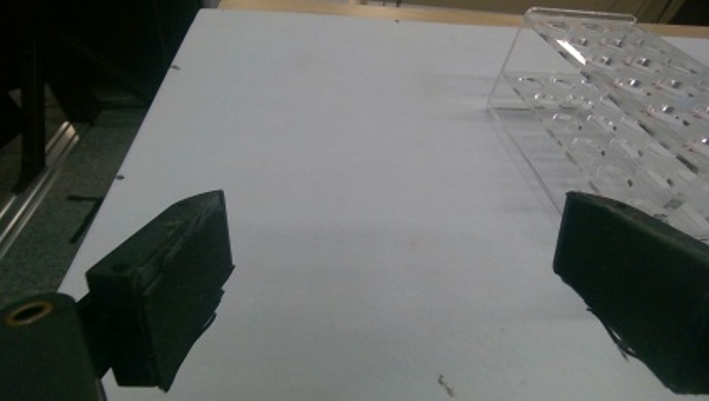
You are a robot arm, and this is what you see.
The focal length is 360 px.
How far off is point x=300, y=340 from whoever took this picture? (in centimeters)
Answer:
14.5 cm.
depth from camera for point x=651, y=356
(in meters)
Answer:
0.072 m.
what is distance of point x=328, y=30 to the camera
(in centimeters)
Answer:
35.3 cm.
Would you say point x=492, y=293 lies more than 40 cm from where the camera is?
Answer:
Nope.
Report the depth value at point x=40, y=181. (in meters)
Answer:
1.179 m.
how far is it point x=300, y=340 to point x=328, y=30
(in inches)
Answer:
12.0 in.
